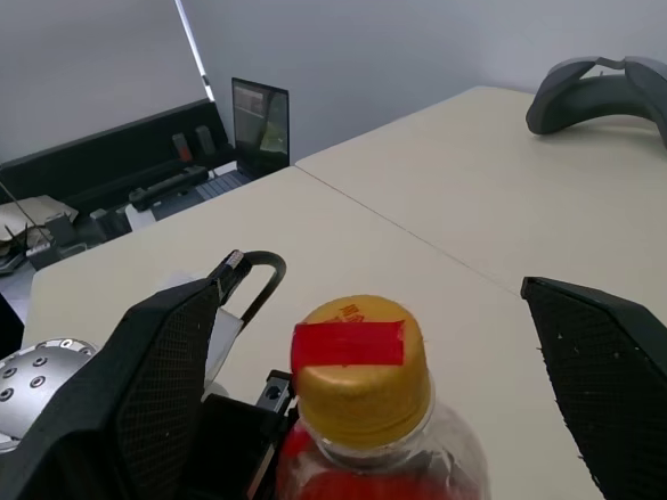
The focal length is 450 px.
### The spot at pixel (645, 156) or the cap at pixel (363, 358): which one is nearer the camera? Tell me briefly.
It looks like the cap at pixel (363, 358) is nearer.

### Which one's nearer, the spot at pixel (164, 303) or the spot at pixel (533, 284)? Tell me briefly.
The spot at pixel (164, 303) is the nearer one.

### Quick one: the spot at pixel (201, 308) nearer the lens than the spot at pixel (116, 353)? Answer yes or no.
no

### Tell which is farther away: the spot at pixel (577, 108) or the spot at pixel (349, 357). Tell me briefly.
The spot at pixel (577, 108) is the farther one.

